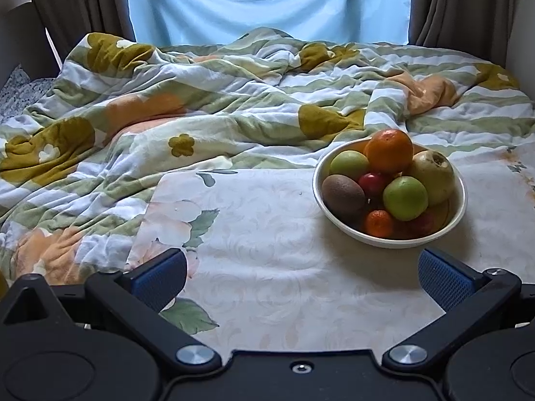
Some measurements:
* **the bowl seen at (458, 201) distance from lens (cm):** 41.9
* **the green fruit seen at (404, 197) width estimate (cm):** 4.9
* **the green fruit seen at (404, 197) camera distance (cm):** 38.8
